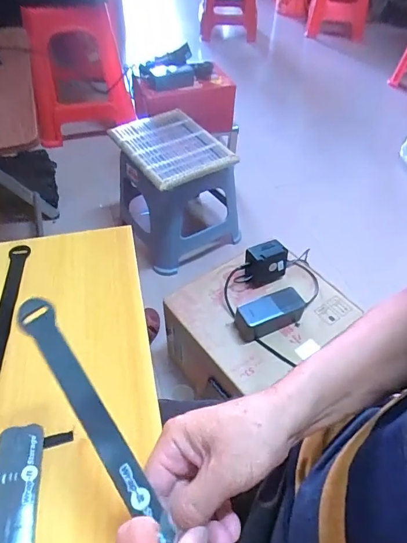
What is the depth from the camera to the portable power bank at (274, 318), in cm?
76.6
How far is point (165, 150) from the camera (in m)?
1.016
